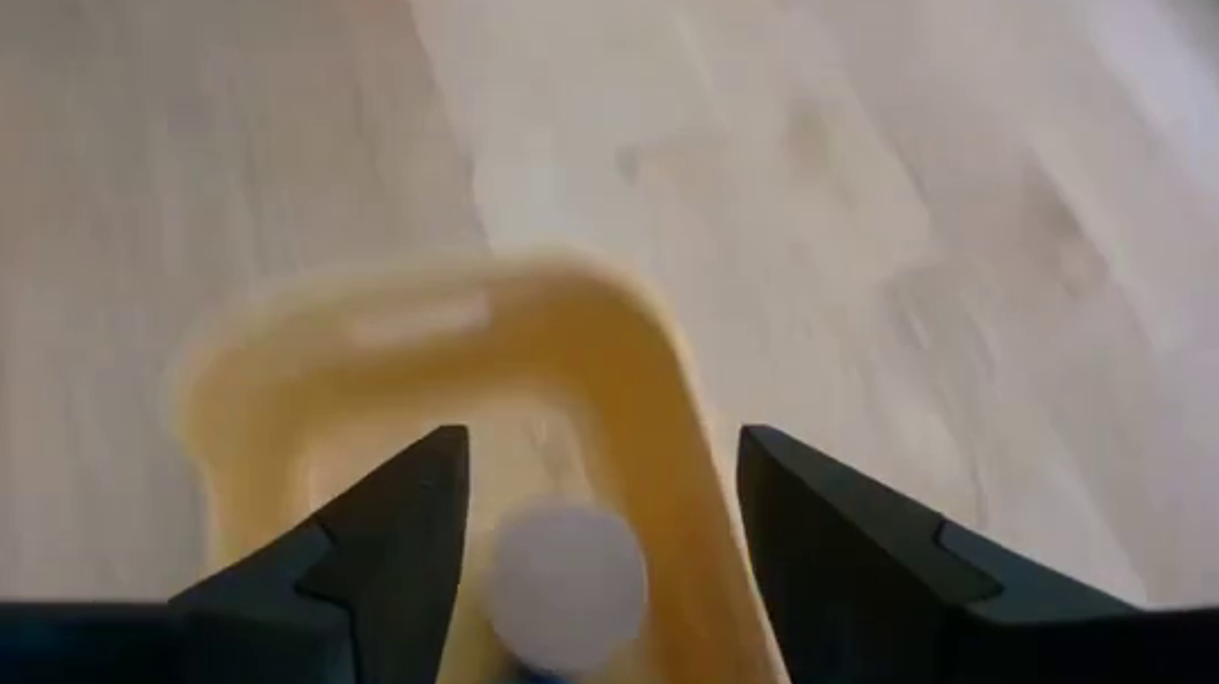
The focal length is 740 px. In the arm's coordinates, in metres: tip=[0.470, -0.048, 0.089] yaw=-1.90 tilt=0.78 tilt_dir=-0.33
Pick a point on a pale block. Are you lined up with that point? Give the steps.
Pale block: at (565, 574)
Going straight down, the gripper lands at: (592, 487)
Error right in the picture: about -0.006 m
Error up in the picture: about -0.015 m
Picture right, in the arm's axes = (cos(yaw), sin(yaw)) = (cos(-1.90), sin(-1.90)) = (-0.323, -0.946)
Picture up, in the arm's axes = (-sin(yaw), cos(yaw)) = (0.946, -0.323)
Move = error right * picture right + error up * picture up = -0.006 * (-0.323, -0.946) + (-0.015) * (0.946, -0.323) = (-0.012, 0.011) m
Target = tip + move = (0.470, -0.048) + (-0.012, 0.011) = (0.458, -0.037) m
Length of the move = sqrt((-0.012)^2 + 0.011^2) = 0.016 m
Lined up (within 0.02 m)? 0.016 < 0.02, so yes
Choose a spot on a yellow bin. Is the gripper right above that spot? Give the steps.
Yellow bin: at (465, 370)
Going straight down, the gripper lands at: (592, 487)
Error right in the picture: about -0.029 m
Error up in the picture: about 0.039 m
Picture right, in the arm's axes = (cos(yaw), sin(yaw)) = (cos(-1.90), sin(-1.90)) = (-0.323, -0.946)
Picture up, in the arm's axes = (-sin(yaw), cos(yaw)) = (0.946, -0.323)
Move = error right * picture right + error up * picture up = -0.029 * (-0.323, -0.946) + 0.039 * (0.946, -0.323) = (0.046, 0.015) m
Target = tip + move = (0.470, -0.048) + (0.046, 0.015) = (0.516, -0.033) m
Length of the move = sqrt(0.046^2 + 0.015^2) = 0.048 m
Lined up (within 0.02 m)? 0.048 >= 0.02, so no
